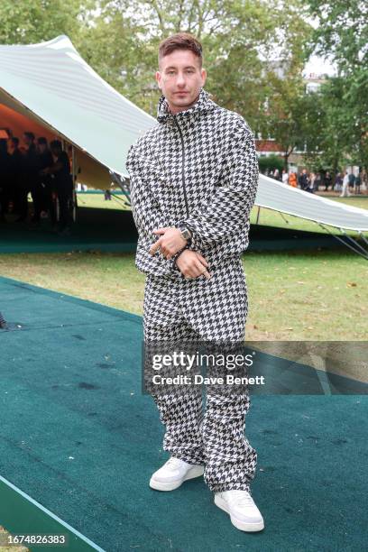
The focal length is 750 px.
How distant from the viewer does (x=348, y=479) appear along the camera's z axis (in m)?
3.30

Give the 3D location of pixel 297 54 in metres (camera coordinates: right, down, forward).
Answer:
(6.29, -12.31, 41.94)

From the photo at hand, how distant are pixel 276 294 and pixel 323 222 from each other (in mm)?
2214

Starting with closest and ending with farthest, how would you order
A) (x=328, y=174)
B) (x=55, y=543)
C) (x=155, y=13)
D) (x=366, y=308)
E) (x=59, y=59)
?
(x=55, y=543) < (x=366, y=308) < (x=59, y=59) < (x=155, y=13) < (x=328, y=174)

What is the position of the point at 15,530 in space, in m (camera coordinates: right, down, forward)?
(-0.65, 0.98, 2.91)

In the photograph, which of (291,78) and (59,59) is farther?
(291,78)

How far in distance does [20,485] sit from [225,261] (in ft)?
4.23

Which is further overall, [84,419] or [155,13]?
[155,13]

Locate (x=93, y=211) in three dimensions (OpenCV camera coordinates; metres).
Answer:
(-2.48, -1.77, 20.67)

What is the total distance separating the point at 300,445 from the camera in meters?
3.70

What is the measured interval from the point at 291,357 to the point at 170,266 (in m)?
2.78

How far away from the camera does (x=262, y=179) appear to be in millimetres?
10422

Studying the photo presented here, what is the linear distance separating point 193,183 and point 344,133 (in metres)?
30.8

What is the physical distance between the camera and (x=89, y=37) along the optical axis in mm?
38969

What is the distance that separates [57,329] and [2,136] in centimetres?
1487

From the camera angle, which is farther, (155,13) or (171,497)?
(155,13)

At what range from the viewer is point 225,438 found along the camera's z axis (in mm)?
2812

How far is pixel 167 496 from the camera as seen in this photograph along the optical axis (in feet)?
10.1

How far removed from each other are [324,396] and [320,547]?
1.97 meters

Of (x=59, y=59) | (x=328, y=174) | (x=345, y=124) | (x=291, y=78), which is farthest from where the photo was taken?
(x=328, y=174)

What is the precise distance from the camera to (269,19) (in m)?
38.3

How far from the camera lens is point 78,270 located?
32.2 ft

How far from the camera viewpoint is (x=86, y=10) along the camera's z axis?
125ft
